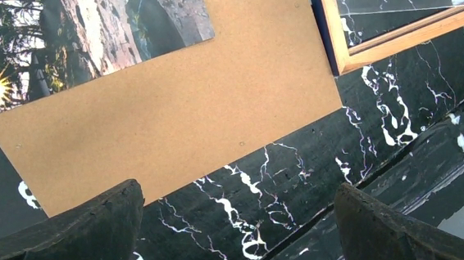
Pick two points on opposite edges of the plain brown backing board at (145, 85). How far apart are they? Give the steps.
Actual size ~ 30.2 cm
Edges: (7, 155), (309, 4)
Size in pixels = sqrt((309 - 7)**2 + (155 - 4)**2) = 338 px
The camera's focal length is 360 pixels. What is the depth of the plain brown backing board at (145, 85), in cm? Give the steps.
Depth = focal length * actual size / size in pixels = 360 * 30.2 / 338 = 32.2 cm
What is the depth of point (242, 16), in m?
0.322
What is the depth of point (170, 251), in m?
0.363
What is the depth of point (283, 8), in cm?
33.1
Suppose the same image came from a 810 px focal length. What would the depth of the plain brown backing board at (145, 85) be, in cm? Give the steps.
Depth = focal length * actual size / size in pixels = 810 * 30.2 / 338 = 72.4 cm
